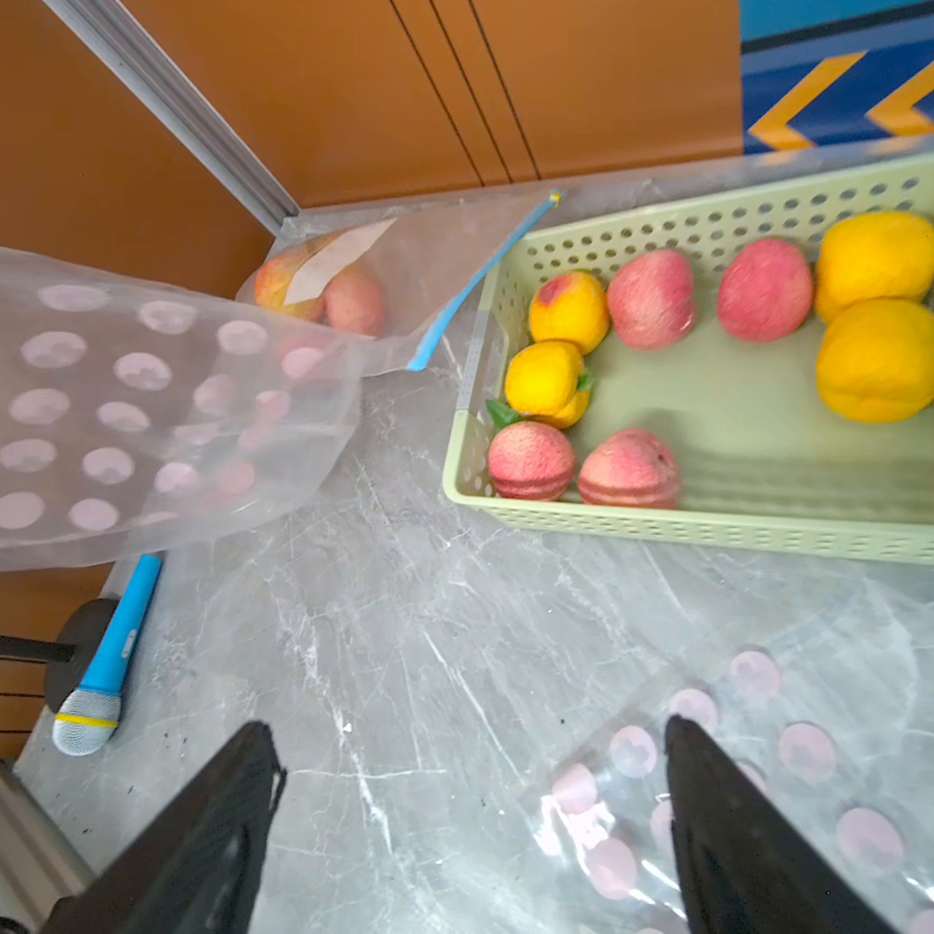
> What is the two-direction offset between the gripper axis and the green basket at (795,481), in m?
right 0.206 / down 0.083
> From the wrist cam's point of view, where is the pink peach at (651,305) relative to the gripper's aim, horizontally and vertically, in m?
right 0.125 / up 0.003
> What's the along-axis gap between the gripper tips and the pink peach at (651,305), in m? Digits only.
0.312
